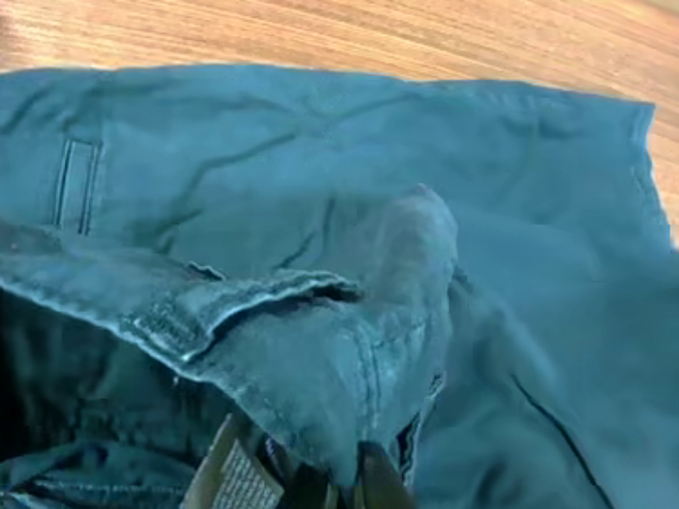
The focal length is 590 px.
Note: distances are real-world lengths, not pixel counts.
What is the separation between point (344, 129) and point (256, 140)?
5.7 centimetres

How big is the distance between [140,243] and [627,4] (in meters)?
0.434

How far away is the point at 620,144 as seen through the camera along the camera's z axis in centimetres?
43.7

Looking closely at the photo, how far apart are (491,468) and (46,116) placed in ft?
0.962

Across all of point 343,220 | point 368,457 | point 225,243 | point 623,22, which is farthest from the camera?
point 623,22

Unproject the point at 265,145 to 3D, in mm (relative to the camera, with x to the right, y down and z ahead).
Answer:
(-41, -60, 329)

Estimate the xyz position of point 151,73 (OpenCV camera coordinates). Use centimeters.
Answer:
(-10.0, -9.6, 31.5)

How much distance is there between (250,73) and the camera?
33.7 cm

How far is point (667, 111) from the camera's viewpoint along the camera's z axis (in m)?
0.466

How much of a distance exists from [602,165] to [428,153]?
0.146 metres

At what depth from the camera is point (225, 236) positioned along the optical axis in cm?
30.4

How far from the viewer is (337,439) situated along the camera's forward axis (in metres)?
0.093

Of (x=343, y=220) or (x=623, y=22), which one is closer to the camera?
(x=343, y=220)

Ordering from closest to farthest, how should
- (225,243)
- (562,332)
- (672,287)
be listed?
(225,243)
(562,332)
(672,287)

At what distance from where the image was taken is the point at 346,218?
335 mm

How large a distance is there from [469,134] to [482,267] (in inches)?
3.59

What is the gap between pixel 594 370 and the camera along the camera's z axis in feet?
1.261

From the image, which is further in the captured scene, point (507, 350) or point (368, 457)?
point (507, 350)

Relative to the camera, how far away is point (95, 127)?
297mm

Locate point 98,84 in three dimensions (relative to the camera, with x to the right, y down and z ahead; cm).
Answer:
(-12.3, -8.7, 30.3)

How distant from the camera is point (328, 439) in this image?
0.093m

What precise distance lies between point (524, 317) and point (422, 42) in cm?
19.5

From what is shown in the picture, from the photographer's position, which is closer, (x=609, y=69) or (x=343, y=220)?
(x=343, y=220)
